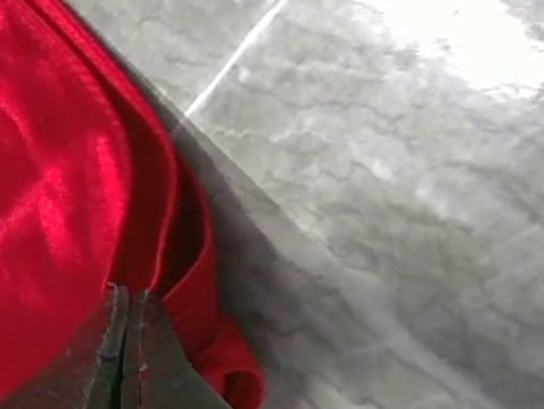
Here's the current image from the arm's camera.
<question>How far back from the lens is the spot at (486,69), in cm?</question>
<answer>The camera sees the spot at (486,69) at a depth of 12.9 centimeters.</answer>
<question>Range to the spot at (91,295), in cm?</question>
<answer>The estimated depth of the spot at (91,295) from the camera is 21.3 centimeters.</answer>
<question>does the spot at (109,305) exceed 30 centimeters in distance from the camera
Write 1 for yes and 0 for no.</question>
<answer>0</answer>
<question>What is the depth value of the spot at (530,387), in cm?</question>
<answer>The spot at (530,387) sits 14.1 centimeters from the camera.</answer>
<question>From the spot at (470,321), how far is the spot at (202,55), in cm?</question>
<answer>The straight-line distance between the spot at (470,321) and the spot at (202,55) is 7.5 centimeters.</answer>
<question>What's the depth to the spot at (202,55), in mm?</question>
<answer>The camera is separated from the spot at (202,55) by 168 millimeters.</answer>
